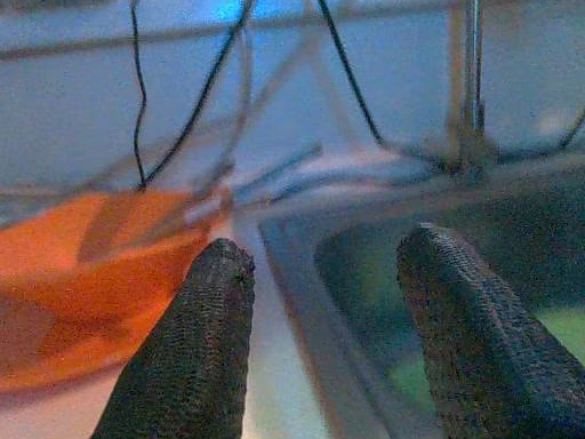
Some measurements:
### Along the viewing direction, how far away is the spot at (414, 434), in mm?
Depth: 188 millimetres.

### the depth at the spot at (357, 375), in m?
The spot at (357, 375) sits about 0.230 metres away.

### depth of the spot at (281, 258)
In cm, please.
39.6 centimetres from the camera.

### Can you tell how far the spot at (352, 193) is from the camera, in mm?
546 millimetres from the camera.

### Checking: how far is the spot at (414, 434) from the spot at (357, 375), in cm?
It comes to 4.7 centimetres.

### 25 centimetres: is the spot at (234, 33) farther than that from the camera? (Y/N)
Y

